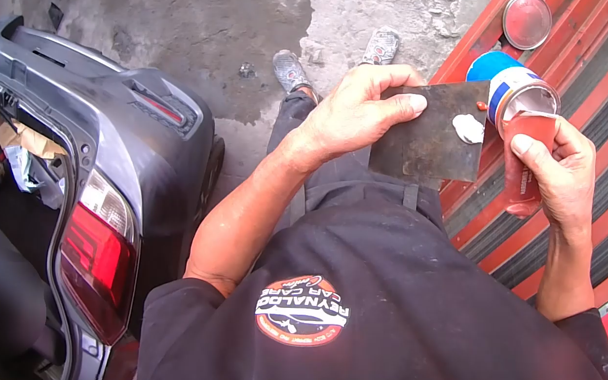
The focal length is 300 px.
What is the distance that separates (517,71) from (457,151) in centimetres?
41.0

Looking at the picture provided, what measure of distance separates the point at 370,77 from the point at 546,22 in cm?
67.8

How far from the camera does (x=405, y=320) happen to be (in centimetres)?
20.6

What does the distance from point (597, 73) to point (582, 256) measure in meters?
0.917

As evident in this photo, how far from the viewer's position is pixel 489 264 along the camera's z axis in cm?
79.2

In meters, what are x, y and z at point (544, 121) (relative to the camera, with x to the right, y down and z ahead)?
(0.211, -0.062, 0.200)

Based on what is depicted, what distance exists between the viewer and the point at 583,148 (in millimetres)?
182

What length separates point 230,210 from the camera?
31.8cm

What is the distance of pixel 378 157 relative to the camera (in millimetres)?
319

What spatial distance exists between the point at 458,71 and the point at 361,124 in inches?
22.11

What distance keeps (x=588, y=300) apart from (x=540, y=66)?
668 millimetres

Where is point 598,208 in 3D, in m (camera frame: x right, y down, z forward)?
(0.794, 0.067, 0.530)

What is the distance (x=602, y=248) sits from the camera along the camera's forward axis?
1.589ft

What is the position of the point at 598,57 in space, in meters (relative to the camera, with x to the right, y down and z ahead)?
(0.990, -0.472, 0.583)

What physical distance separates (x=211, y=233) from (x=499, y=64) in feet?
2.188

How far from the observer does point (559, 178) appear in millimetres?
196

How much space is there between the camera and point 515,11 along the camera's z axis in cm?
49.2

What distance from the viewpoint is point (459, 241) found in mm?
908
